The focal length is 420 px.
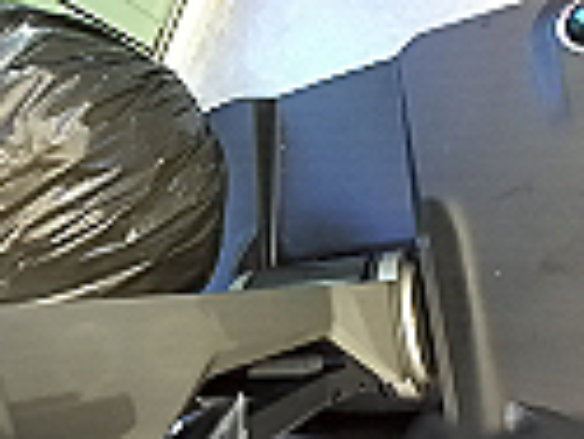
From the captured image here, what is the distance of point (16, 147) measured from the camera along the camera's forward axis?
0.243 metres

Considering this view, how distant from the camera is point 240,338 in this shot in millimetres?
197

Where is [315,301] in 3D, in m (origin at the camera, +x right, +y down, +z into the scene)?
(0.014, 0.049, 0.251)

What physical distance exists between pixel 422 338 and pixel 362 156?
0.224m

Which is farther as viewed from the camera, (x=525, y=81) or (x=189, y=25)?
(x=189, y=25)

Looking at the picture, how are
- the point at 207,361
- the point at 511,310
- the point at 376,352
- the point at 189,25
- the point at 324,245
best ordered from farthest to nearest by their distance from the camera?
1. the point at 189,25
2. the point at 324,245
3. the point at 511,310
4. the point at 376,352
5. the point at 207,361

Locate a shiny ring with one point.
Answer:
(408, 329)

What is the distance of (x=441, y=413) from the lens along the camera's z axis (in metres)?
0.370

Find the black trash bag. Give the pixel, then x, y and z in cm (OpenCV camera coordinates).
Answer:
(67, 165), at (-12.8, -3.1, 25.0)

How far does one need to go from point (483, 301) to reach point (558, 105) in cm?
19.2

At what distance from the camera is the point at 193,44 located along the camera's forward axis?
1.038 metres

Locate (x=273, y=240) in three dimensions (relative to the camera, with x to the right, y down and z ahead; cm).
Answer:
(-2.3, 2.7, 54.4)

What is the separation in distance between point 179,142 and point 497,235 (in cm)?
28.9

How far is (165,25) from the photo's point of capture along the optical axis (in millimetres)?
1028

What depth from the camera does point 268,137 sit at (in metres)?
0.573

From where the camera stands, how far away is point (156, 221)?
0.273 metres

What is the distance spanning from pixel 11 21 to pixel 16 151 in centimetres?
9.1

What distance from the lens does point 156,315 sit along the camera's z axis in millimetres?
169

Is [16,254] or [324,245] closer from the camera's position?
[16,254]
